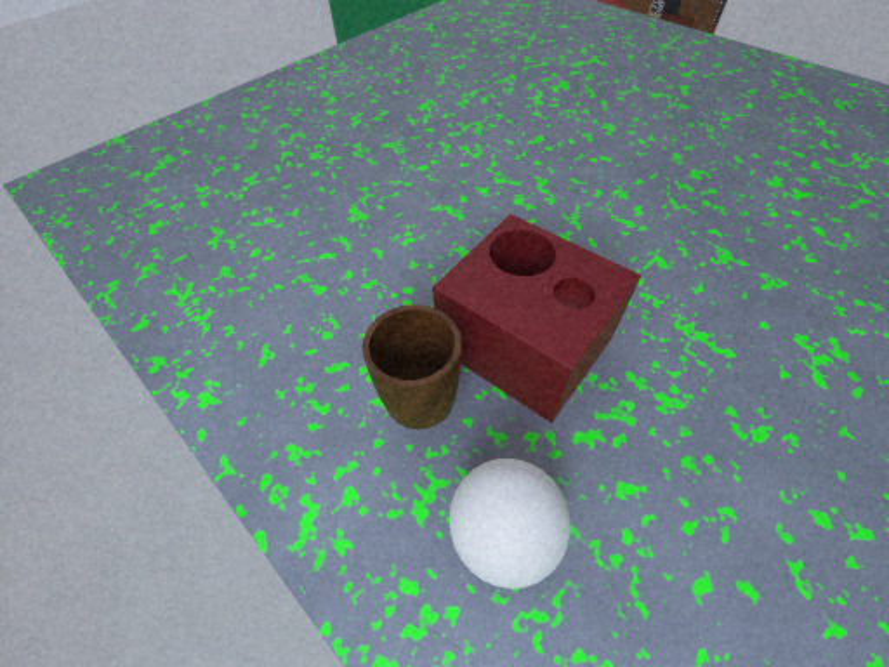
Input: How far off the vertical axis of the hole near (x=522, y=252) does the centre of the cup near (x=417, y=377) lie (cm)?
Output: about 8.7cm
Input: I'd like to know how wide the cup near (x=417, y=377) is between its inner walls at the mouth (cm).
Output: about 4.4cm
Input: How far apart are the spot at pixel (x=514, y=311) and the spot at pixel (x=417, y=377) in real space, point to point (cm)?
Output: about 7.9cm
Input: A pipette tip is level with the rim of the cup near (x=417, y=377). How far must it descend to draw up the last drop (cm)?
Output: about 5.3cm
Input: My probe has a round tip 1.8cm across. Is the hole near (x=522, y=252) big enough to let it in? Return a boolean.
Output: true
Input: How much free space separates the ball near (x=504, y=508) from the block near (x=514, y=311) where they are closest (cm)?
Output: about 4.1cm
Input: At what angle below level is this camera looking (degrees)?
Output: about 54 deg
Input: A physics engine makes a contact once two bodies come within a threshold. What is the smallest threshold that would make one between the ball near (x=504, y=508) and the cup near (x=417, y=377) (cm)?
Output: about 3.9cm
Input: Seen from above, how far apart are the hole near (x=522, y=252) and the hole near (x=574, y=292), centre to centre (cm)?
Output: about 4.0cm
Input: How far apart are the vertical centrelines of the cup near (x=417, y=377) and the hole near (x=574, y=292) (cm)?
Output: about 9.2cm
